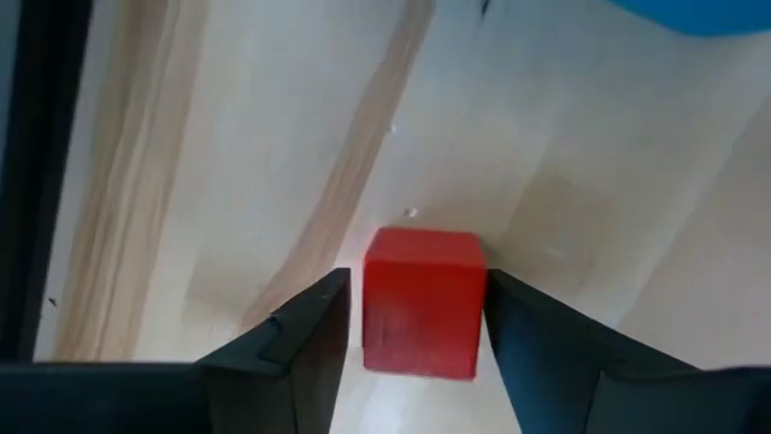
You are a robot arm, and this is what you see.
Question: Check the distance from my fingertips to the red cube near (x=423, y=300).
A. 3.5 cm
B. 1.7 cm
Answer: B

